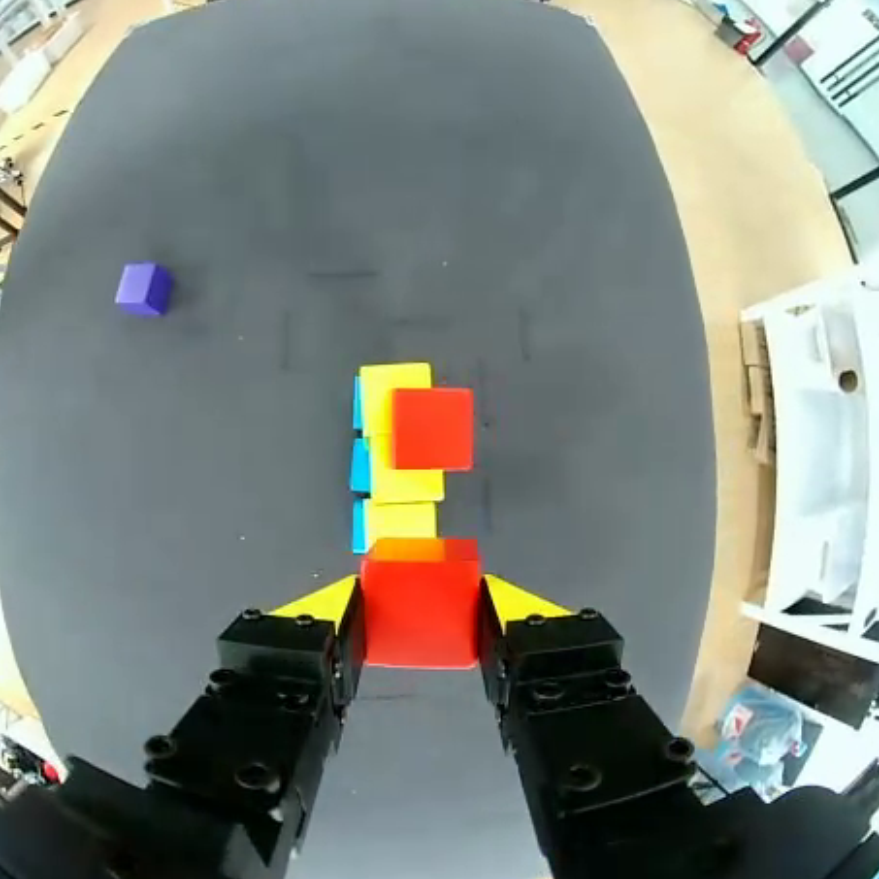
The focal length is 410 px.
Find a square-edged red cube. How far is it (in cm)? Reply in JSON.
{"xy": [433, 418], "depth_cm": 14.9}
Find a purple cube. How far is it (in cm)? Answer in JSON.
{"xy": [144, 286], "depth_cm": 21.2}
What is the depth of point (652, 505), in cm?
28.7
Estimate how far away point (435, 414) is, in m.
0.149
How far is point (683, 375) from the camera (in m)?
0.299
